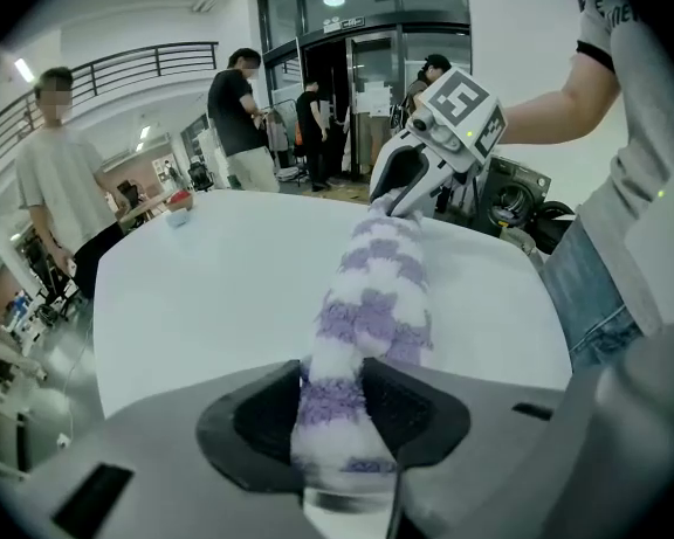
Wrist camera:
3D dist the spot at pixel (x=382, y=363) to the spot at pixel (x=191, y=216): 63.8 cm
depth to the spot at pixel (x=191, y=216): 44.7 cm
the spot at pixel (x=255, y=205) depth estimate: 44.5 cm
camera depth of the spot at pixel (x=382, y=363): 9.4 cm
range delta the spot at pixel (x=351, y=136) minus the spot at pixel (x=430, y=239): 230.9 cm
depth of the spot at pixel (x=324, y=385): 9.3 cm
